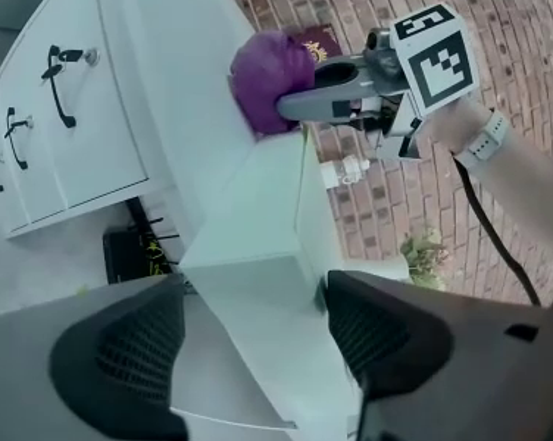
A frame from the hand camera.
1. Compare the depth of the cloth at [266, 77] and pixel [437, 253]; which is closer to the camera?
cloth at [266, 77]
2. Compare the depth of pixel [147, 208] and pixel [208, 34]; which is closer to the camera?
pixel [208, 34]
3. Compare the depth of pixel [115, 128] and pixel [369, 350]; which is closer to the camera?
pixel [369, 350]
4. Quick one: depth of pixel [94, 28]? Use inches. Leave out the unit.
5.3
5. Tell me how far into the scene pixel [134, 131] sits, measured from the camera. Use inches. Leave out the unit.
7.1
